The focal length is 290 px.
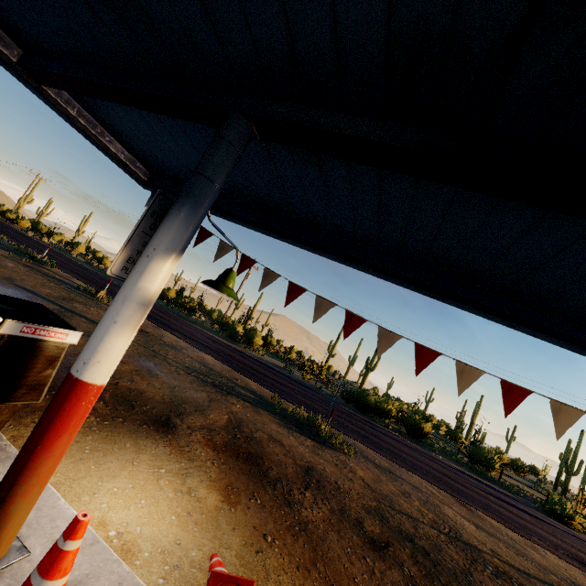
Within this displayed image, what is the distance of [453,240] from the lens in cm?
318

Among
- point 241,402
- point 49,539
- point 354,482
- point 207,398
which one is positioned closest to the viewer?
point 49,539

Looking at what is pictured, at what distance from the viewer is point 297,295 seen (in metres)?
4.48

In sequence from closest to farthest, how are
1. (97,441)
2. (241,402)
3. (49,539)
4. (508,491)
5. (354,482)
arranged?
(49,539)
(97,441)
(354,482)
(241,402)
(508,491)

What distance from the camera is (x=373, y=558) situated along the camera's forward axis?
4625mm

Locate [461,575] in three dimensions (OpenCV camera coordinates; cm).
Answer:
(301, 505, 524)

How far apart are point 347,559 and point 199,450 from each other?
2830mm

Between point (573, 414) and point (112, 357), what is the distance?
15.3ft

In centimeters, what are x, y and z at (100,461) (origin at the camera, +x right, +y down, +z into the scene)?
(-253, 222, 385)

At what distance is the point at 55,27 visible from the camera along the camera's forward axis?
3035mm

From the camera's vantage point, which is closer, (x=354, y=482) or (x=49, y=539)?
(x=49, y=539)

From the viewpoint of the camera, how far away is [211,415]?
22.7 feet

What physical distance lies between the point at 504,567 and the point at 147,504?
7875 mm

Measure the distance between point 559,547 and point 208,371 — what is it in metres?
13.7

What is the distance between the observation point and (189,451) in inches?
196

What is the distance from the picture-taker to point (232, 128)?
254 cm

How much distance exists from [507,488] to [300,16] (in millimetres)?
25469

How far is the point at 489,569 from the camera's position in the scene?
19.8 feet

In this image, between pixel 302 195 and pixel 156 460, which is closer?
pixel 302 195

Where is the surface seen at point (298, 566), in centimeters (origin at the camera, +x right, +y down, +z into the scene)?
(6, 349, 374)

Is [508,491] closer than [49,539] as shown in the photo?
No

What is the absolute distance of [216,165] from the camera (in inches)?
98.4

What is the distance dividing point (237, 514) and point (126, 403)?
3018 millimetres
